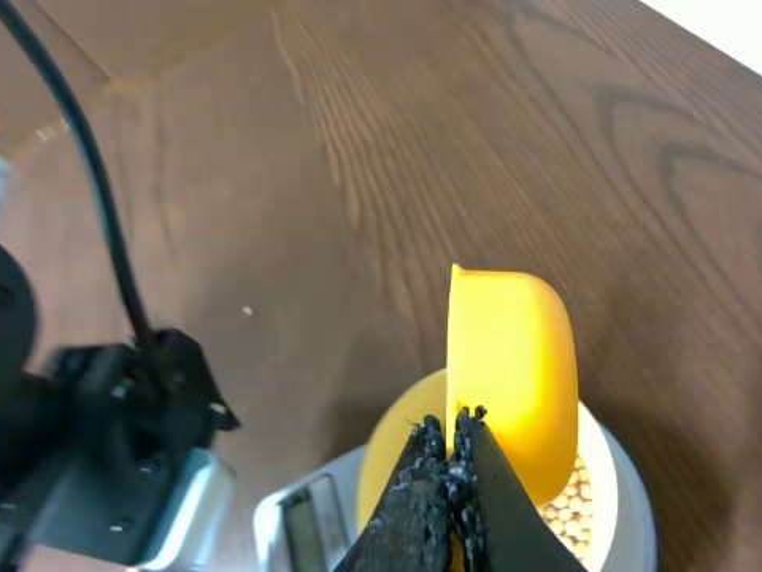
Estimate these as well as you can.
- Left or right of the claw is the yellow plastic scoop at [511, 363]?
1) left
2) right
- 2
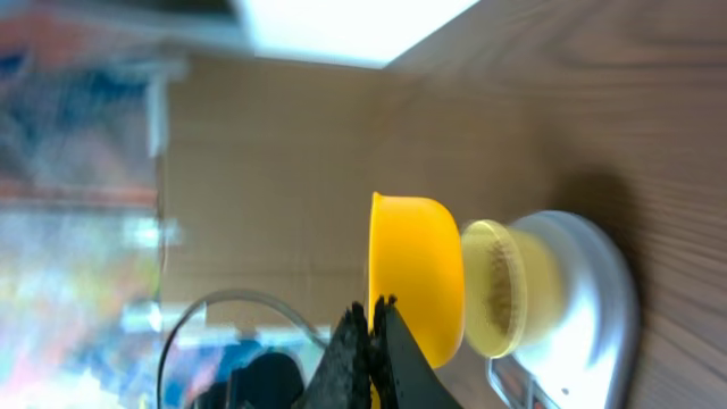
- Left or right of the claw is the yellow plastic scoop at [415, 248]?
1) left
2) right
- 2
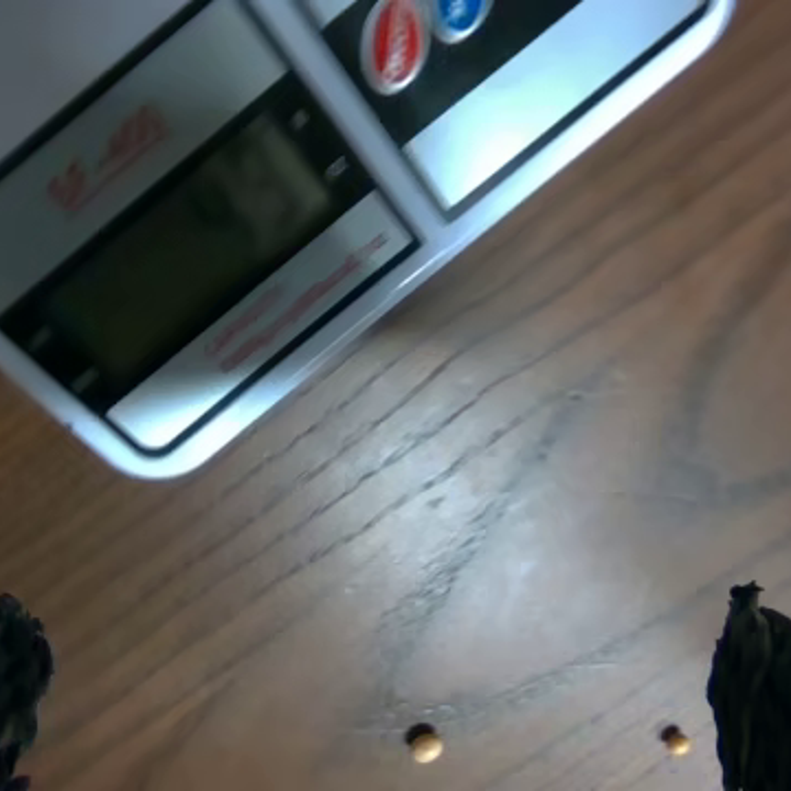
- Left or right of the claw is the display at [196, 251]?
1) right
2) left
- 2
